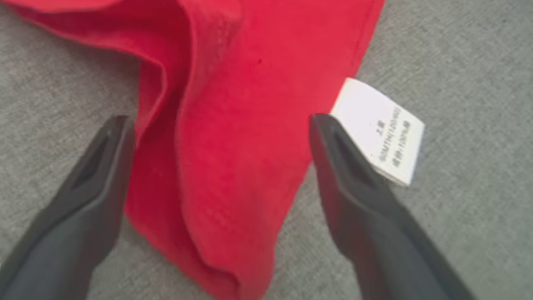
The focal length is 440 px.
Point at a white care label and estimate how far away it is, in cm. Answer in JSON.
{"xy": [384, 129], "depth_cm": 14.7}
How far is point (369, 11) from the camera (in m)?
0.173
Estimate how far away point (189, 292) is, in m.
0.113
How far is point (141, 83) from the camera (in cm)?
13.3
